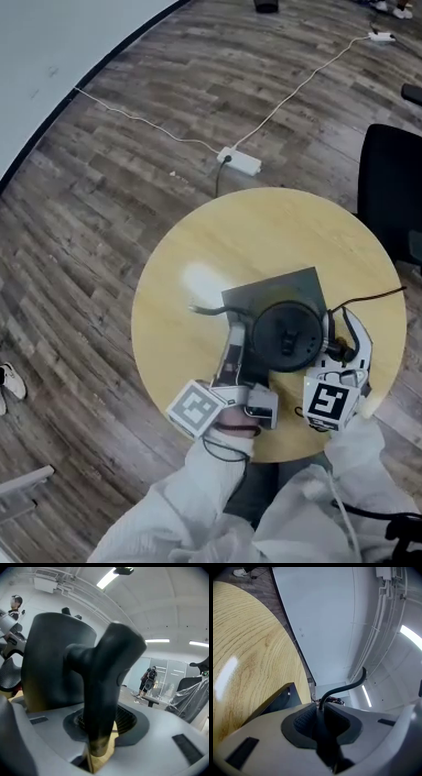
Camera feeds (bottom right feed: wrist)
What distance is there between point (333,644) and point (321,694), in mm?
3541 mm

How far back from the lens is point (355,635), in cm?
213.2 cm

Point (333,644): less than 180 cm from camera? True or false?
false

